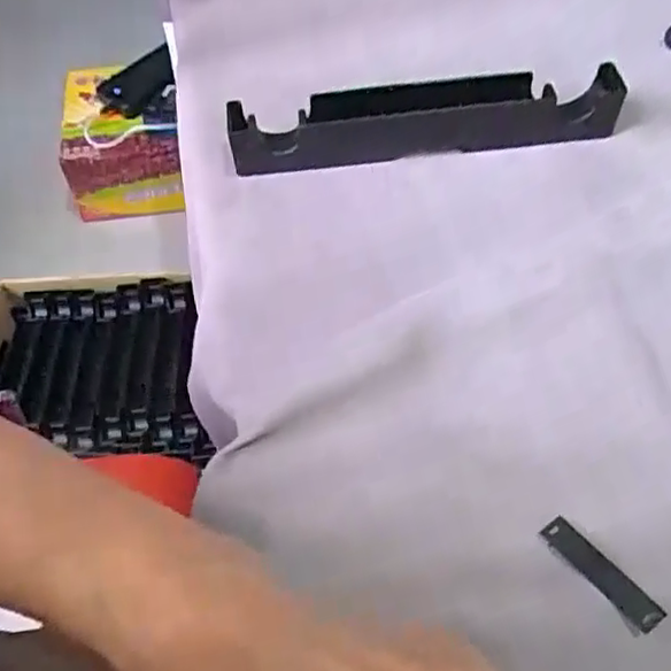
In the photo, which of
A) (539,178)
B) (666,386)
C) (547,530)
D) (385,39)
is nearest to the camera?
(547,530)

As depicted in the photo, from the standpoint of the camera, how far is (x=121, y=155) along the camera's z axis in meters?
1.030

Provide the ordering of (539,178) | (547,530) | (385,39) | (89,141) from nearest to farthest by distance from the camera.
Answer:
(547,530), (539,178), (385,39), (89,141)

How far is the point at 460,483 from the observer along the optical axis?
0.906 ft

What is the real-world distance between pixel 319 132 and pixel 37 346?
1.743 feet

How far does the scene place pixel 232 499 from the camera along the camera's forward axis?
279 mm

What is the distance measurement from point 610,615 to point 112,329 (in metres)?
0.631

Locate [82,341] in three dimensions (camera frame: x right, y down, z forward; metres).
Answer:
(-0.268, 0.007, 0.775)

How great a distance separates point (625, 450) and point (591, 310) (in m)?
0.066

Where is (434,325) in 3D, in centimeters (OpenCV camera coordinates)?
(4.2, -0.4, 31.1)

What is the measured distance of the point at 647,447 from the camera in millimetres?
282

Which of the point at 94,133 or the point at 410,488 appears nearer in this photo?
the point at 410,488

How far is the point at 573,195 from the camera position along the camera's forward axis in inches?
13.99

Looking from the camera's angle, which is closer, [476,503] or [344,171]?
[476,503]

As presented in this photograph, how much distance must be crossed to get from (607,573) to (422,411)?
8.8 centimetres

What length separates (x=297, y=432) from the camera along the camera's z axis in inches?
11.25

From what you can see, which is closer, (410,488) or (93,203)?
(410,488)

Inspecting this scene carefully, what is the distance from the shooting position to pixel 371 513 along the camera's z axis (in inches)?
10.63

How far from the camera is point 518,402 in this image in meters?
0.294

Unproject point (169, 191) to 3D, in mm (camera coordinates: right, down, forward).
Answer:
(-242, -210, 1071)

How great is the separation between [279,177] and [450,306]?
0.120 metres

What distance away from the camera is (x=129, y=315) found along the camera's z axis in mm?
773

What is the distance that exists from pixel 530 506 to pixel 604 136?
0.703 feet
